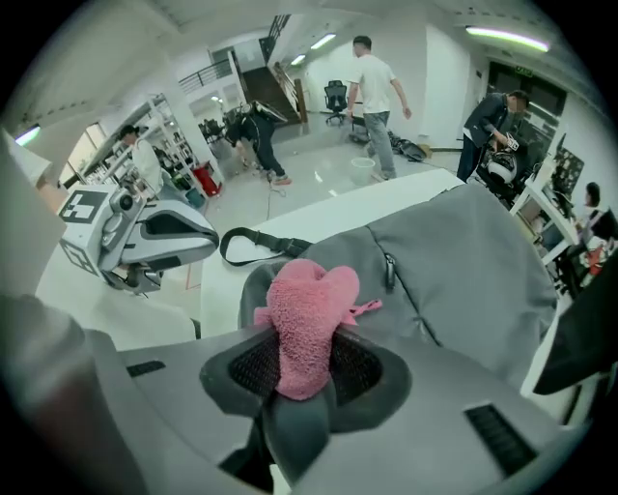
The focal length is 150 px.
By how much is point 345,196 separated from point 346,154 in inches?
101.11

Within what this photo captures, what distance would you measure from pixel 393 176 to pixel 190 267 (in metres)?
2.654

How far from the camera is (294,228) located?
306mm

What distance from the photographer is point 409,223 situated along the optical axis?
0.512ft

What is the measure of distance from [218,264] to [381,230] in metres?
0.307

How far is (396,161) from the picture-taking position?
192.5 cm

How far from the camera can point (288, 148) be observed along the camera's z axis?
265.3cm

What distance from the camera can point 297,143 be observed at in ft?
8.771

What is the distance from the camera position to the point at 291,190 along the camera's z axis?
1825 millimetres

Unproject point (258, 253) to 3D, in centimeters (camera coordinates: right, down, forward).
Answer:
(-9.5, 0.4, 27.4)

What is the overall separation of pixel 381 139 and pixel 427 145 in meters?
1.652

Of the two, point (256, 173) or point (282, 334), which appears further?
point (256, 173)

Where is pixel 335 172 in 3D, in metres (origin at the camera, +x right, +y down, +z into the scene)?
(0.405, -1.140, 1.936)

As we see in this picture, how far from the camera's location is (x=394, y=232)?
15.7 cm

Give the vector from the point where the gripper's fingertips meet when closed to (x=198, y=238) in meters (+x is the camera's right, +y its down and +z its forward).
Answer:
(-0.105, -0.067, 0.024)

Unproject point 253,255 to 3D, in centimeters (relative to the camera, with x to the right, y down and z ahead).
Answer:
(-10.4, 0.8, 27.4)

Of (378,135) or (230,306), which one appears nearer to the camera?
(230,306)

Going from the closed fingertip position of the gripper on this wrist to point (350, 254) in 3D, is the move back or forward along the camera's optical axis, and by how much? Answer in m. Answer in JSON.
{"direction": "forward", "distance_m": 0.050}

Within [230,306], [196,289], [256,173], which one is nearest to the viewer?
[230,306]

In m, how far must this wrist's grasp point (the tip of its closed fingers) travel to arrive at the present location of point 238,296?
0.179

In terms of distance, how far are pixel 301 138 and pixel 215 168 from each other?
1.913 metres

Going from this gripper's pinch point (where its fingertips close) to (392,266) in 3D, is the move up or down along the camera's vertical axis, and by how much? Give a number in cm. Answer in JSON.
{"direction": "up", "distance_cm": 3.7}

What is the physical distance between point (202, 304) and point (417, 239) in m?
0.366

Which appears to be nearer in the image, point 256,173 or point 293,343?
point 293,343

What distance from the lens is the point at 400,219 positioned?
16.0cm

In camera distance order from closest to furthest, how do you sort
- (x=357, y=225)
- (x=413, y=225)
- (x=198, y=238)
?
(x=198, y=238) → (x=413, y=225) → (x=357, y=225)

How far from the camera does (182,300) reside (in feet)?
3.666
